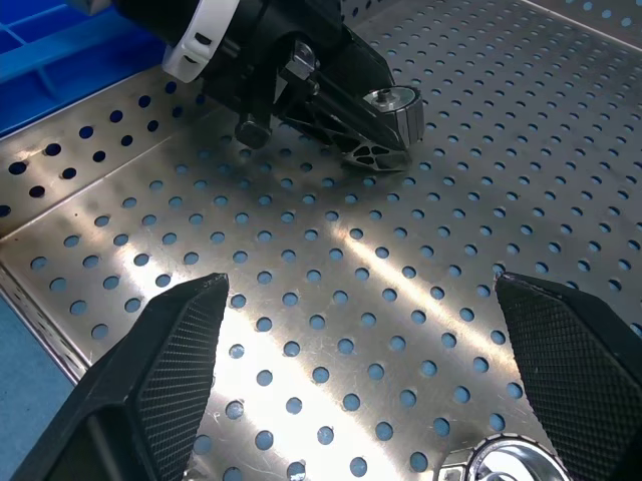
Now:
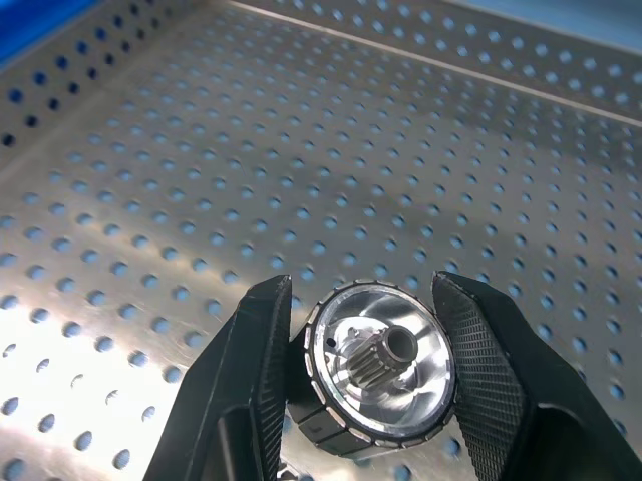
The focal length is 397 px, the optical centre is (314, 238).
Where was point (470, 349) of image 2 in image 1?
on the gripper
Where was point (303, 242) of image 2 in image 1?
[500, 150]
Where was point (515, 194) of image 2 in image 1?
out of view
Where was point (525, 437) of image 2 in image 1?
on the gripper
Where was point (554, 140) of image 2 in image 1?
out of view
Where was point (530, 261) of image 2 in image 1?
out of view
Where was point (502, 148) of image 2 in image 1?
out of view
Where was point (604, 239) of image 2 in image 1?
out of view
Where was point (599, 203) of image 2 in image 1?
out of view
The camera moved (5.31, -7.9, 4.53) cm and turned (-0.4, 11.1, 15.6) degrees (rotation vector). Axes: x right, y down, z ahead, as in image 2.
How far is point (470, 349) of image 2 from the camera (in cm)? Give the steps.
Same point in image 1: it moves with the camera, so can't triangulate
Estimated depth: about 8.0 cm
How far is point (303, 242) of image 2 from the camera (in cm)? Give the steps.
Same point in image 1: (500, 150)
Lens distortion: small
With the camera's turn undone = (500, 150) rotated by (0.4, -11.1, -15.6) degrees = (386, 119)
Parallax in y = 119 - 242 = -123 px
Pixels from centre = 119 - 238 = -119 px
Depth = (focal length * move down - pixels from centre * move ahead) / parallax = (397 * (-7.9) - (-119) * 4.53) / (-123) = (-3136.3 - (-539.07)) / (-123) = -2597.23 / (-123) = 21.1 cm
